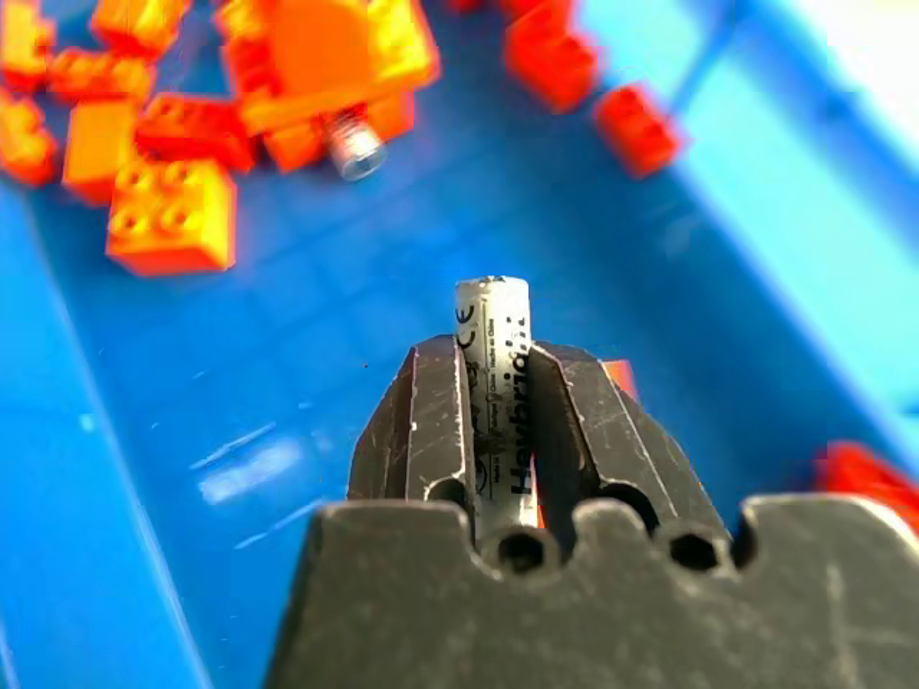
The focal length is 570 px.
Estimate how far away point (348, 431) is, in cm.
17.1
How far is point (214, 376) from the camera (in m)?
0.178
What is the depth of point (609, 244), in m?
0.191
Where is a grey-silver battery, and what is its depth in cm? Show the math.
Pixel: (355, 147)
Opposite edges: (334, 115), (370, 173)
Size in the image = √((370 - 334)² + (173 - 115)²) = 68 px
Actual size ≈ 2.2 cm
Depth = focal length × actual size / size in the image = 570 × 2.2 / 68 = 18.4 cm
